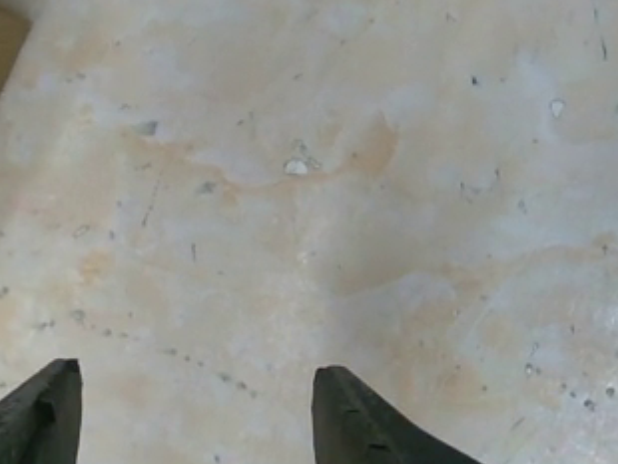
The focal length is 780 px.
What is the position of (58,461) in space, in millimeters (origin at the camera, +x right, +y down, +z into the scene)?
(-41, 38, 123)

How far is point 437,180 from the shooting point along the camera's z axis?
26.4 centimetres

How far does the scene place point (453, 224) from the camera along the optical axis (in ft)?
0.864

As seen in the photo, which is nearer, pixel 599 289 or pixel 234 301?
pixel 599 289

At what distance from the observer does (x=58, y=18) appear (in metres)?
0.288

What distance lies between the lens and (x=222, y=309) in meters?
0.279

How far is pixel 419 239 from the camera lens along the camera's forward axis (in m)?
0.265

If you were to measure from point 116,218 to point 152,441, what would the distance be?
8.5cm

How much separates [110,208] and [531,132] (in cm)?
14.7

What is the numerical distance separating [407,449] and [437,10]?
19.2 cm

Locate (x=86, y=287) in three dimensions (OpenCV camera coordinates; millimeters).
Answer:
(-85, 21, 289)

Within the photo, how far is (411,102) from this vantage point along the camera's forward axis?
0.870 feet

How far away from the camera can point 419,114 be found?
0.265m

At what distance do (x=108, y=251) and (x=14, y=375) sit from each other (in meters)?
0.065

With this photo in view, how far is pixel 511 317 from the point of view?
26.1cm

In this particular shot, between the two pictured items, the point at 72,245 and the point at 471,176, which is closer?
the point at 471,176

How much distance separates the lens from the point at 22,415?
10.5cm

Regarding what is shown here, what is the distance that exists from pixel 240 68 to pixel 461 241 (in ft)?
0.314

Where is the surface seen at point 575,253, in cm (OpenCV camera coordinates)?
(8.2, 0.7, 25.7)

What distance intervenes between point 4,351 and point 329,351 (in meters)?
0.130

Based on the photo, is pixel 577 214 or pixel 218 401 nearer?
pixel 577 214
